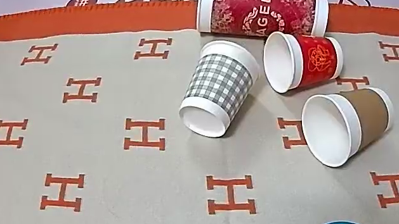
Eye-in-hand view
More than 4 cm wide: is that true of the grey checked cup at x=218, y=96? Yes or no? Yes
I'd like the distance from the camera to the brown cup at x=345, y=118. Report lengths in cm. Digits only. 35.1
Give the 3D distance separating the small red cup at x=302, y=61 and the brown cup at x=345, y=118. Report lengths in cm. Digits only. 10.1
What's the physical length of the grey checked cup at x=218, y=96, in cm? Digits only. 10.5
